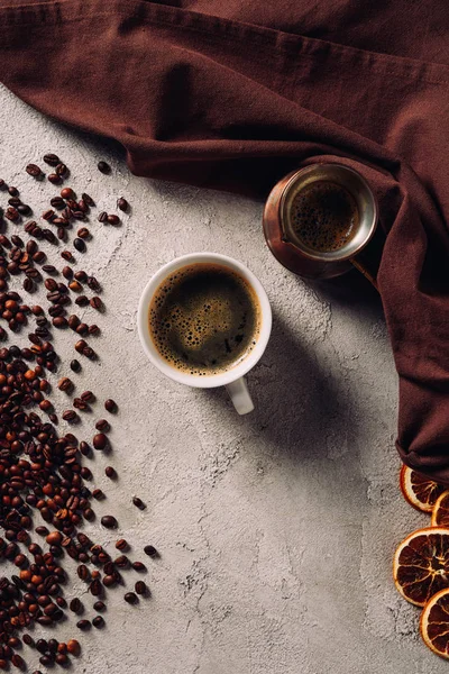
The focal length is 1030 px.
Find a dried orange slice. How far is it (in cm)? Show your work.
Position in the image: (419, 490)
Edge pixels: (401, 472), (434, 503)
Span in the image = √((434 − 401)² + (503 − 472)²) = 45 px
Actual span ≈ 3.1 cm
Distance from the camera = focal length × actual span / span in the image = 1030 × 3.1 / 45 = 71.0 cm
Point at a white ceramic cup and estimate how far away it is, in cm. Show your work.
Position in the image: (210, 379)
Edge pixels: (173, 260), (247, 412)
Span in the image = √((247 − 173)² + (412 − 260)²) = 169 px
Actual span ≈ 10.9 cm
Distance from the camera = focal length × actual span / span in the image = 1030 × 10.9 / 169 = 66.4 cm
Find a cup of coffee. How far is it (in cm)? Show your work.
Position in the image: (205, 322)
Edge pixels: (176, 258), (246, 412)
Span in the image = √((246 − 176)² + (412 − 258)²) = 169 px
Actual span ≈ 11.1 cm
Distance from the camera = focal length × actual span / span in the image = 1030 × 11.1 / 169 = 67.7 cm
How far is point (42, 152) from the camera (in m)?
0.710
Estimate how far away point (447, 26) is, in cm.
67.6
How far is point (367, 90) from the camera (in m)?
0.681
